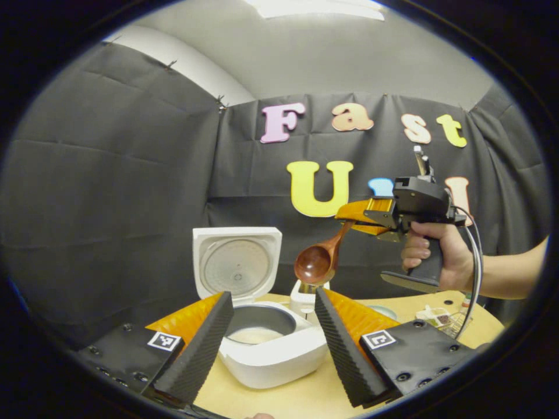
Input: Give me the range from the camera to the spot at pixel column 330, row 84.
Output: 219.7 cm
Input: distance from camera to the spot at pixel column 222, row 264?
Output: 48.0 cm
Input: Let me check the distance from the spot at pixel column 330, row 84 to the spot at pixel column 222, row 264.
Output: 311.1 cm
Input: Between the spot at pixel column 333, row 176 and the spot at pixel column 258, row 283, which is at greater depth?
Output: the spot at pixel column 333, row 176
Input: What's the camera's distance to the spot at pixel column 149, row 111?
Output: 72.4 cm
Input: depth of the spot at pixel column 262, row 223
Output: 107.4 cm
